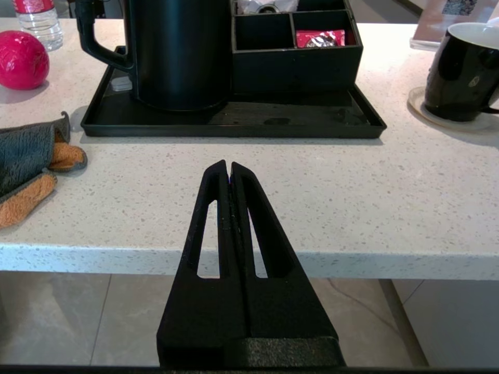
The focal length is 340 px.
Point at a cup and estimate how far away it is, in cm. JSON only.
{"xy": [484, 52], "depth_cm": 36.9}
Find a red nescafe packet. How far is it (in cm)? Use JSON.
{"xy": [311, 38], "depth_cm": 47.7}
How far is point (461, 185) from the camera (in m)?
0.350
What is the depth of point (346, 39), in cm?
46.2
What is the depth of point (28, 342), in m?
1.095
